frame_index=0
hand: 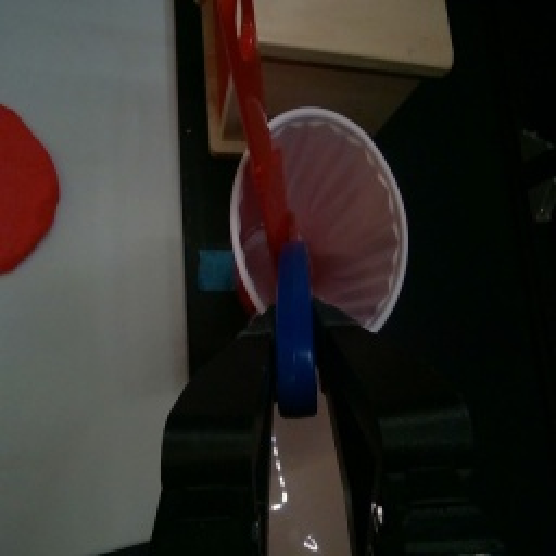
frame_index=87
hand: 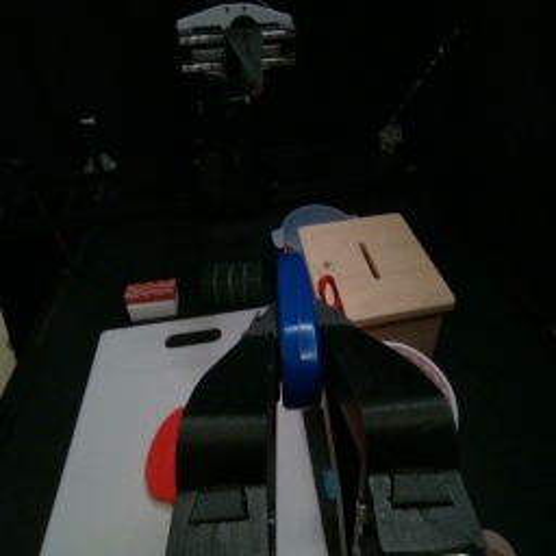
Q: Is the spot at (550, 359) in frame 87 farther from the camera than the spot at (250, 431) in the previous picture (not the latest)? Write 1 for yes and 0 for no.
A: 1
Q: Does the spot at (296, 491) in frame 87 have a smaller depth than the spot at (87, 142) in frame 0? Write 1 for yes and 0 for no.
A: 0
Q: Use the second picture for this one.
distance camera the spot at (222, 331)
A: about 0.522 meters
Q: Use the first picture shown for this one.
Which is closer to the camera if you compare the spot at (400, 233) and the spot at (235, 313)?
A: the spot at (400, 233)
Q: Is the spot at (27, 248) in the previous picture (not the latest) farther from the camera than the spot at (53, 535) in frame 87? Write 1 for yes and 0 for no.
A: 0
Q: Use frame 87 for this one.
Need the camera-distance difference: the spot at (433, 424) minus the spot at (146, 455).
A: about -0.318 meters
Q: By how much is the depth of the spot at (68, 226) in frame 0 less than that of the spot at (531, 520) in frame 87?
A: 0.086 meters
